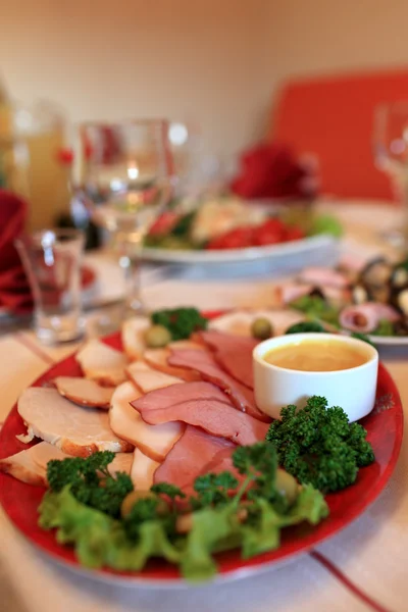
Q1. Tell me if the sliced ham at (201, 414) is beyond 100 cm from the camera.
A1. no

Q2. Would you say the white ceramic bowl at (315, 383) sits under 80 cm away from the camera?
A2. yes

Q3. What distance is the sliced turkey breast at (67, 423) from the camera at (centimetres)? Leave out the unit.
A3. 60

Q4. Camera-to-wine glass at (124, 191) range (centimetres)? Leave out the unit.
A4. 83

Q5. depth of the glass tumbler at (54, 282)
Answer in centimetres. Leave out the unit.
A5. 81

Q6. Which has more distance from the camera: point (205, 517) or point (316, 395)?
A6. point (316, 395)

